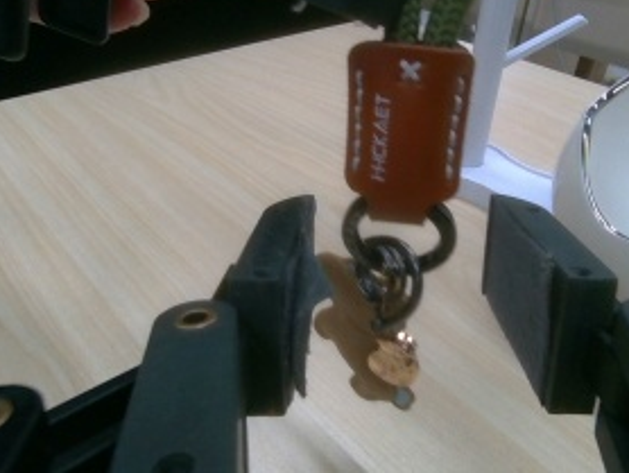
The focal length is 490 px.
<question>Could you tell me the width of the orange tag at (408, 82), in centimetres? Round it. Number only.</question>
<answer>2</answer>
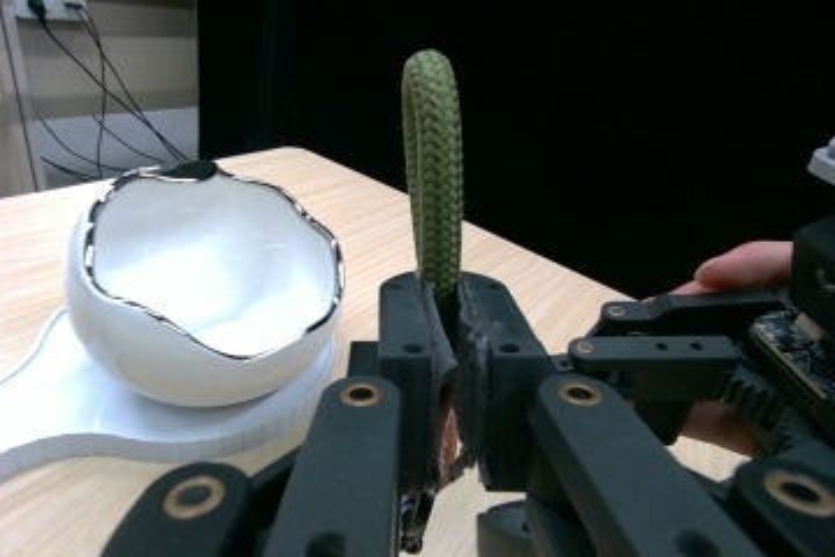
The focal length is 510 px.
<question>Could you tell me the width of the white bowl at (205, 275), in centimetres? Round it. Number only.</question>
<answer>12</answer>
